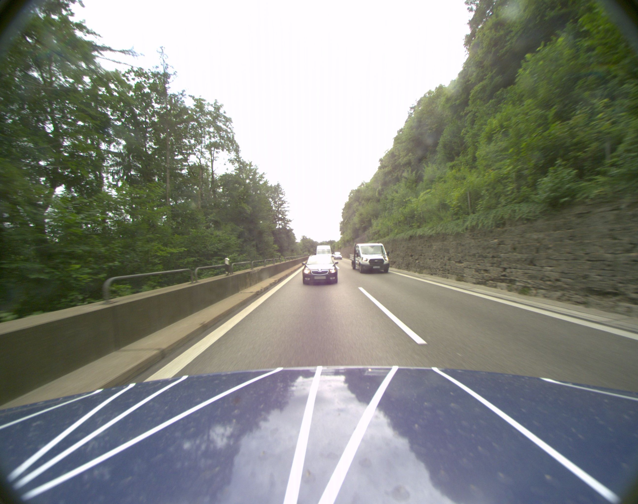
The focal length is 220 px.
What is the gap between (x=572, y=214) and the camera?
19.7 feet

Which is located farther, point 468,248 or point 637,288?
point 468,248

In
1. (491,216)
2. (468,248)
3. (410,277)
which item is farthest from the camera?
(410,277)

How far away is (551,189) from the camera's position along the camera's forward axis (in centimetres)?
631

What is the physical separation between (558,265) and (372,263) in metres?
11.3

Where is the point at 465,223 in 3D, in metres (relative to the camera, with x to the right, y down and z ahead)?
(6.80, -1.43, 10.48)

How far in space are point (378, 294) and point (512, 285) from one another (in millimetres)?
4286

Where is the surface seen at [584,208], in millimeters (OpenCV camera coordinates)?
(6768, -1184, 5743)

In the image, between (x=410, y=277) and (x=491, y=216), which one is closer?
(x=491, y=216)

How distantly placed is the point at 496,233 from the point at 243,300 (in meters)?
9.65

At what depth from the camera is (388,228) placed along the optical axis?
26358mm

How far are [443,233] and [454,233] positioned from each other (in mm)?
973

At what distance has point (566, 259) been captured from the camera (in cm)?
585

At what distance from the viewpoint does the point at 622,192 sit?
195 inches

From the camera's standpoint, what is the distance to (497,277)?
7.94 m

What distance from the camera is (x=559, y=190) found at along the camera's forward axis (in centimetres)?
622

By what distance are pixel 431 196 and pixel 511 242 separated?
39.0 feet

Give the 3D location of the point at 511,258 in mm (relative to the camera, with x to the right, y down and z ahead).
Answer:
(6440, 145, 7531)

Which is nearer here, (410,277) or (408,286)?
(408,286)

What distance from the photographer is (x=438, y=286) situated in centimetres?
981

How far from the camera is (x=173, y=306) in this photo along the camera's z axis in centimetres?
477

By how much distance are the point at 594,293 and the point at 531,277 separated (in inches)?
61.1

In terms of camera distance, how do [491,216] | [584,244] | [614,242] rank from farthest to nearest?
[491,216] → [584,244] → [614,242]
